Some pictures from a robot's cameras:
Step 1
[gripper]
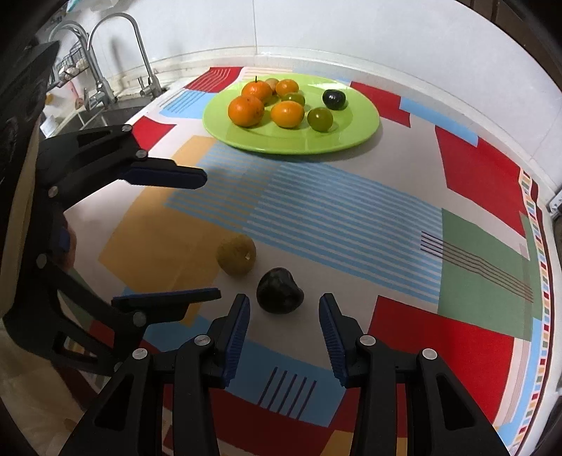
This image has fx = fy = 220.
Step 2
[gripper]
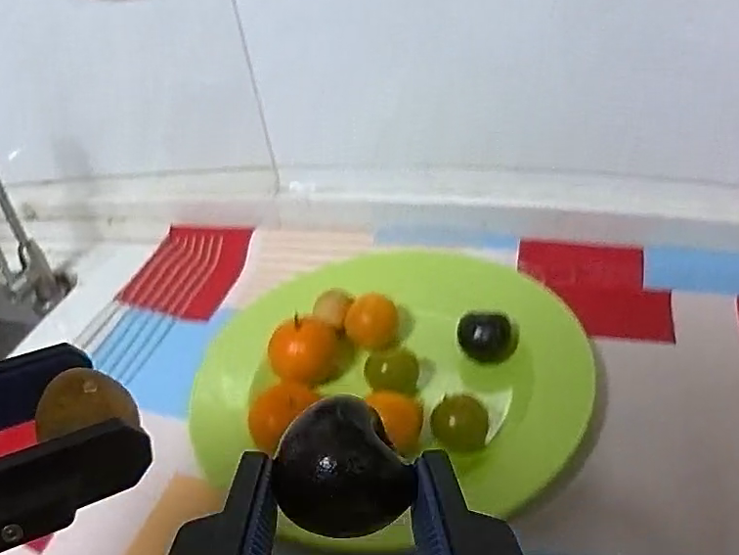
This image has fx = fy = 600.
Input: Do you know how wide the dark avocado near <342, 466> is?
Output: Approx. 2.5 cm
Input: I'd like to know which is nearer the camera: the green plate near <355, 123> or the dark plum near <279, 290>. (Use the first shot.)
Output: The dark plum
